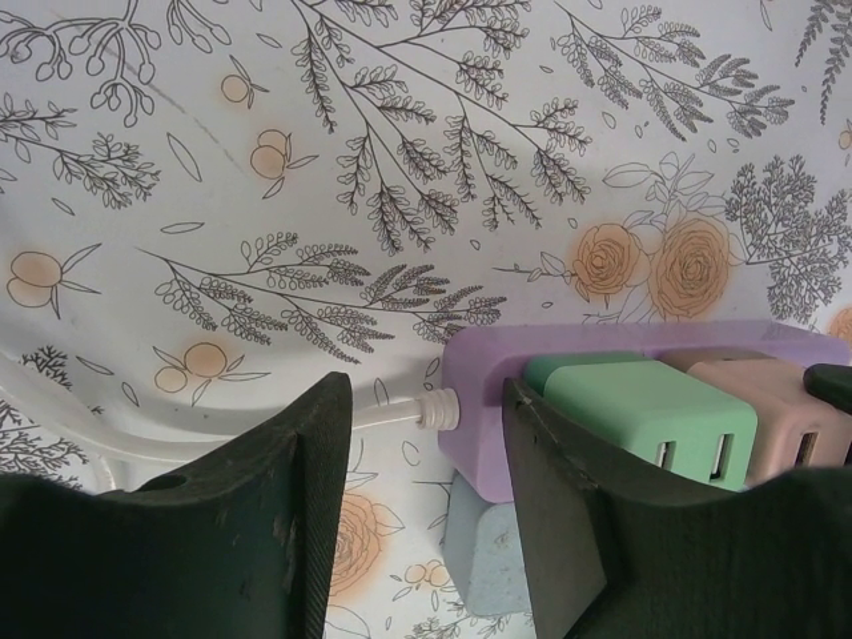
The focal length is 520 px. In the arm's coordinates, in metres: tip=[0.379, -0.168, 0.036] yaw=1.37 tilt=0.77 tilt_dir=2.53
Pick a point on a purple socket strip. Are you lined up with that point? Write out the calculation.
Purple socket strip: pixel (483, 356)
Where the gripper would land if lowered vertically: (397, 364)
Offset right in the image ~ 0.019 m
Offset up in the image ~ 0.006 m
Image right, in the arm's axes = (cos(yaw), sin(yaw)) = (cos(1.37), sin(1.37)) = (0.199, 0.980)
Image up, in the arm's axes = (-sin(yaw), cos(yaw)) = (-0.980, 0.199)
Move = offset right * image right + offset up * image up = 0.019 * (0.199, 0.980) + 0.006 * (-0.980, 0.199) = (-0.002, 0.020) m
Goal = tip + move = (0.379, -0.168) + (-0.002, 0.020) = (0.377, -0.148) m
Distance to move = sqrt((-0.002)**2 + 0.020**2) = 0.02010 m
Lined up (within 0.02 m)? 0.02010 >= 0.02, so no
